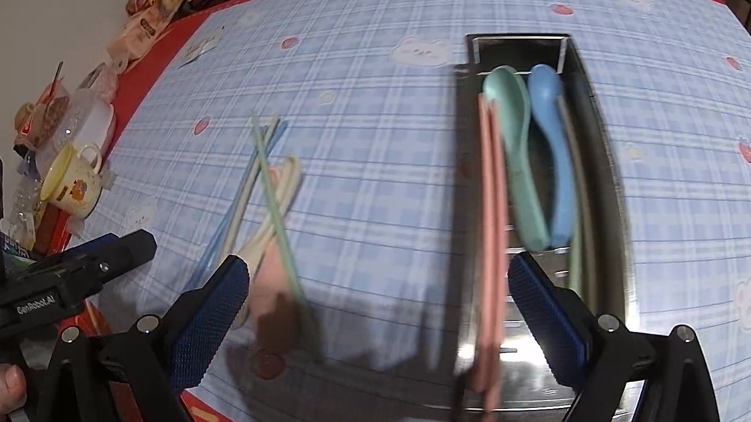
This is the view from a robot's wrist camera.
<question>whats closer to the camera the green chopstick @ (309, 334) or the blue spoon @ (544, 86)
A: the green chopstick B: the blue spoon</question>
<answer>A</answer>
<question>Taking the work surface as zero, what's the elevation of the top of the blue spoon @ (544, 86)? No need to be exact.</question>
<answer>1 inch</answer>
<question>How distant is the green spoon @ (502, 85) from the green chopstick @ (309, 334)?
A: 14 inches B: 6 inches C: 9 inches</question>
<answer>C</answer>
